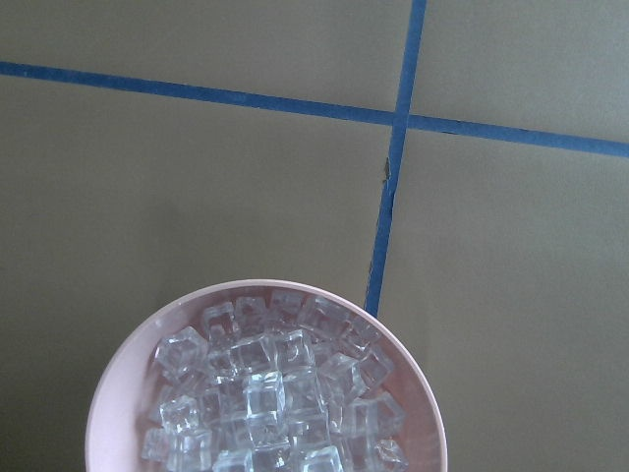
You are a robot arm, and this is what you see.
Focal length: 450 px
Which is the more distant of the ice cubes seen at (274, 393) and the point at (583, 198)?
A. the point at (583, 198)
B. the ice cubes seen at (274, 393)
A.
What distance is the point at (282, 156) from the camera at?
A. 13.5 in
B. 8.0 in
A.
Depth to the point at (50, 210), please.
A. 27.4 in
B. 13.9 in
B.
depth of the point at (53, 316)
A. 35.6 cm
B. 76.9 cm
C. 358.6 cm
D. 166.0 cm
A.
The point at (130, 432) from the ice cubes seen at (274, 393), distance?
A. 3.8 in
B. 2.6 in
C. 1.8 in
A.
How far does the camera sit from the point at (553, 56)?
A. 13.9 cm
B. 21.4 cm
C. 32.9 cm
C.
